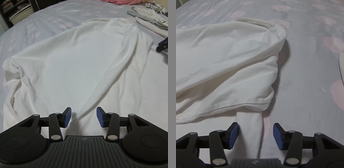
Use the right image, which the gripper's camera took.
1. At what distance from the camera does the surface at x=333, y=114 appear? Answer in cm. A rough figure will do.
around 17cm
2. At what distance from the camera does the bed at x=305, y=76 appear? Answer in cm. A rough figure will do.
around 22cm
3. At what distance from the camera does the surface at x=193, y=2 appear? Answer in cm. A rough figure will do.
around 84cm
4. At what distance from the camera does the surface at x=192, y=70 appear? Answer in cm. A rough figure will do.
around 26cm
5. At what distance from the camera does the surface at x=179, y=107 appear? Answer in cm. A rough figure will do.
around 19cm
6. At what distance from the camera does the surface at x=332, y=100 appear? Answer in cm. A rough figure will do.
around 19cm
